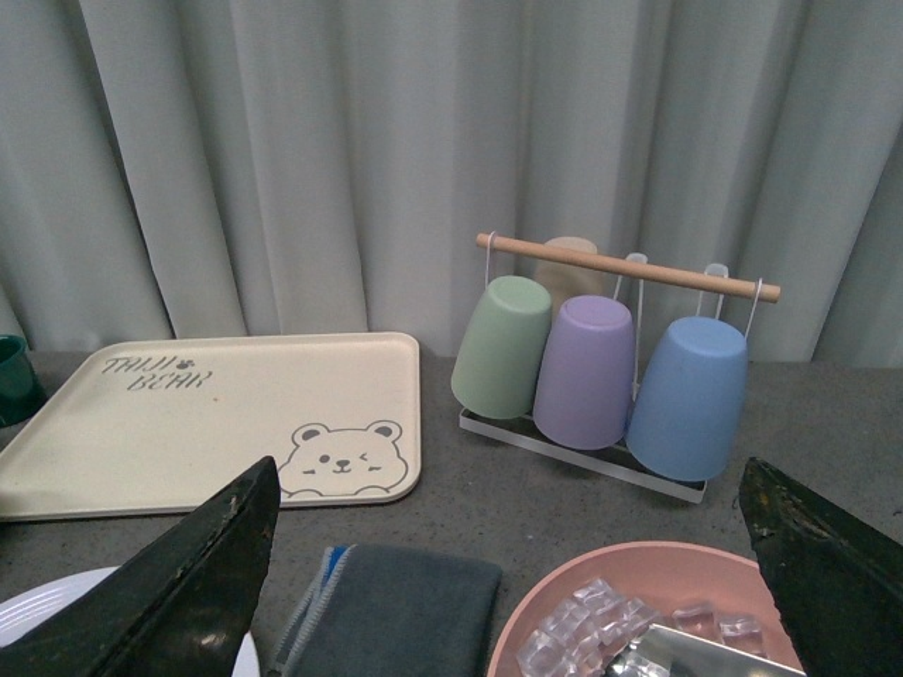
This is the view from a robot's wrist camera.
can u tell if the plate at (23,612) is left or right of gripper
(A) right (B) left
B
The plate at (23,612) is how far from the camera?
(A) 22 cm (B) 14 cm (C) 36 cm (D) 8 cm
C
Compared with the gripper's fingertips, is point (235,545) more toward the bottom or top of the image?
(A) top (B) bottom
B
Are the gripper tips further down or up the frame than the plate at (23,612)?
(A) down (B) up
B
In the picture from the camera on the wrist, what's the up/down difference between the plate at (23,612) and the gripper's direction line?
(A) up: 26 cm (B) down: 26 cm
B
